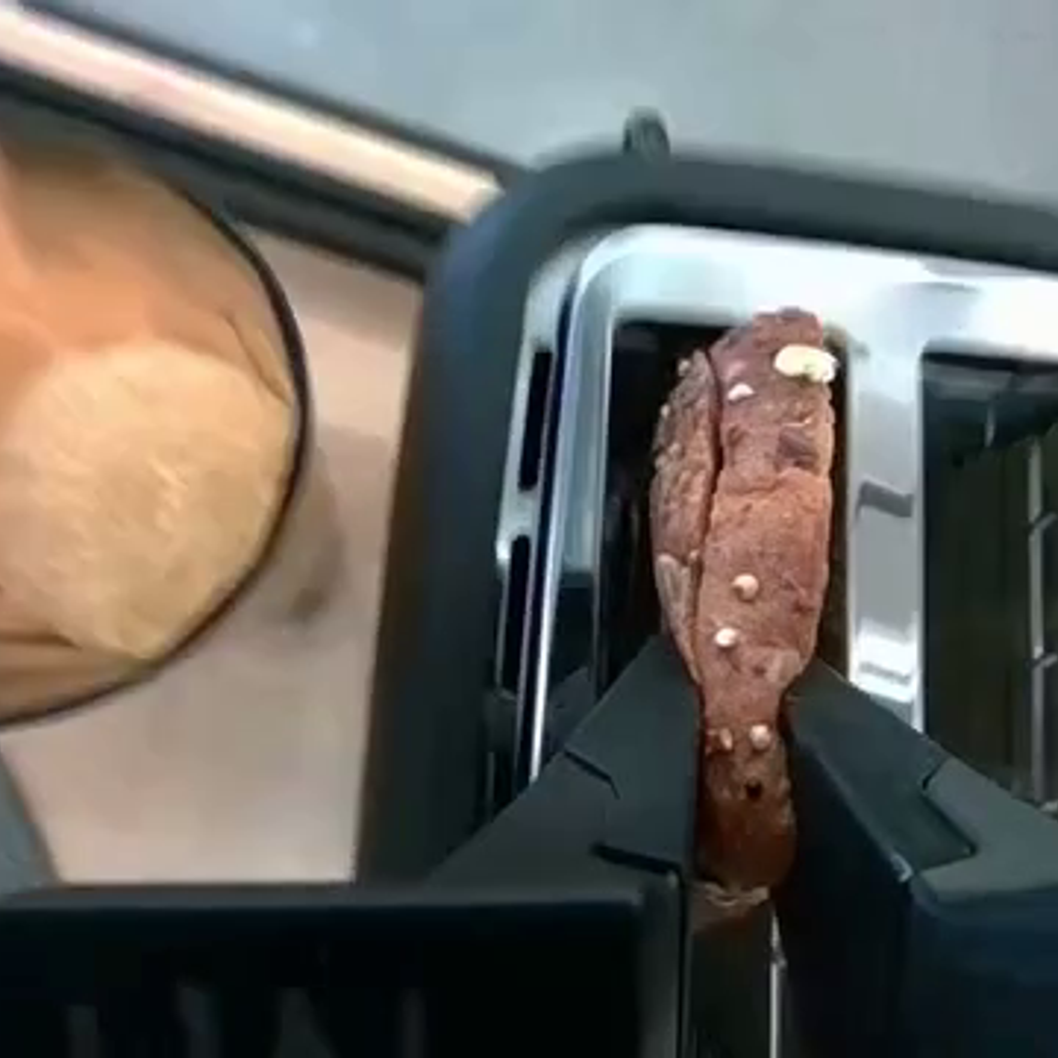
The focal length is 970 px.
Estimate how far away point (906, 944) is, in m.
0.06
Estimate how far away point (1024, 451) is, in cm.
16.0
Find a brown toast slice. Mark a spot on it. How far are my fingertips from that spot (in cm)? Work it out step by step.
Where the fingertips would meet: pixel (747, 693), depth ≈ 10.9 cm
Brown toast slice: pixel (747, 559), depth ≈ 10.0 cm
Ahead = object depth − fingertip depth = 10.0 − 10.9 = -0.9 cm
Right of the fingertips ≈ -0.1 cm
Down from the fingertips ≈ -1.5 cm
Total distance = √(ahead² + right² + down²) = √((-0.9)² + (-0.1)² + (-1.5)²) = 1.8 cm
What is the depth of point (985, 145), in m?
1.33
